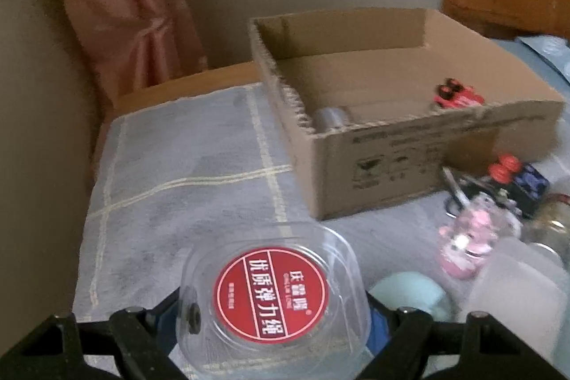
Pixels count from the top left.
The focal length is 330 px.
less depth (the round red label vs the box) = the round red label
estimated width of the round red label = 4 cm
the white container located at x=521, y=285 depth value = 14 cm
